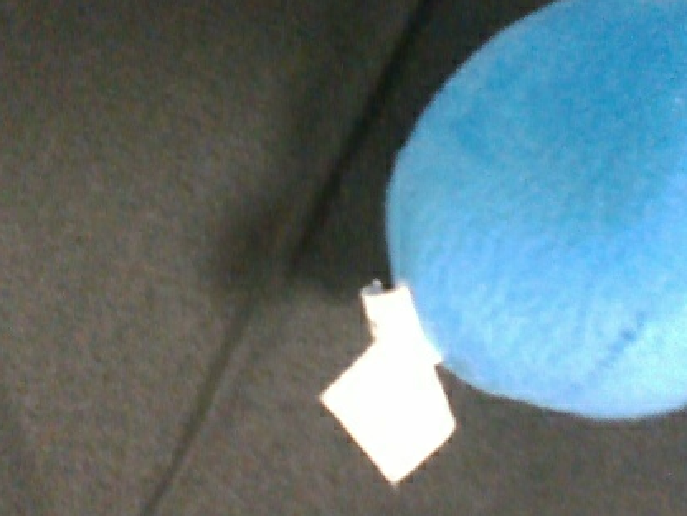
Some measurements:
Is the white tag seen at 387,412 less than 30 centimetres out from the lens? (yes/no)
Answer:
yes
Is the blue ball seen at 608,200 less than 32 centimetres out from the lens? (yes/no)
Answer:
yes
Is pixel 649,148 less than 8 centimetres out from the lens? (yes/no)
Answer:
no
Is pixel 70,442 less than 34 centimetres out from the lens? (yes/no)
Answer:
yes
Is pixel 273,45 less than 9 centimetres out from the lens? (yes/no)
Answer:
no
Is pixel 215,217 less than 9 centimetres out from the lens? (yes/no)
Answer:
no
